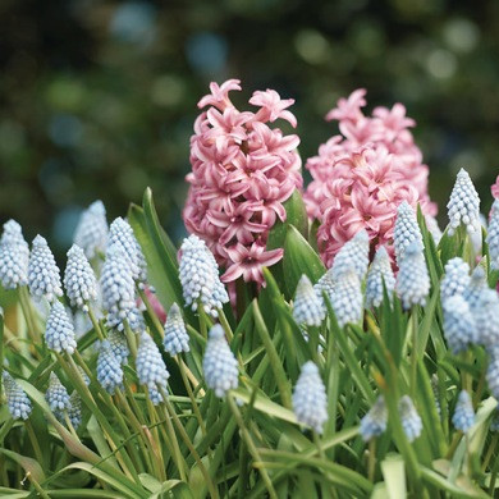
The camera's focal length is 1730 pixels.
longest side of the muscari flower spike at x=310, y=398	1.5 inches.
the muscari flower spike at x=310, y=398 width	0.8 inches.
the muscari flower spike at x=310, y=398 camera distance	39.0 inches.
